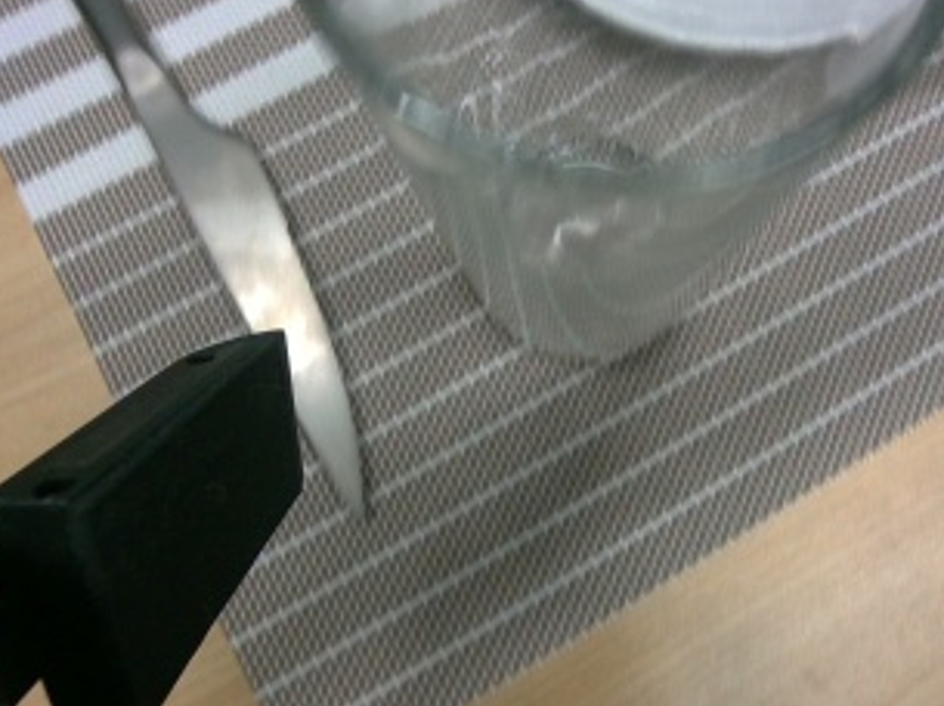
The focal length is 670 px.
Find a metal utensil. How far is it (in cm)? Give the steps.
Pixel: (208, 162)
Edges: (206, 242), (277, 204)
Span in the image = √((277 - 206)² + (242 - 204)²) = 81 px
Actual span ≈ 2.0 cm
Distance = focal length · actual span / span in the image = 670 · 2.0 / 81 = 16.5 cm
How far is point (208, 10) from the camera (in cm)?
17.7
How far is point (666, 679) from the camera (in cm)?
15.1
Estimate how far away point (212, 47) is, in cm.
17.5
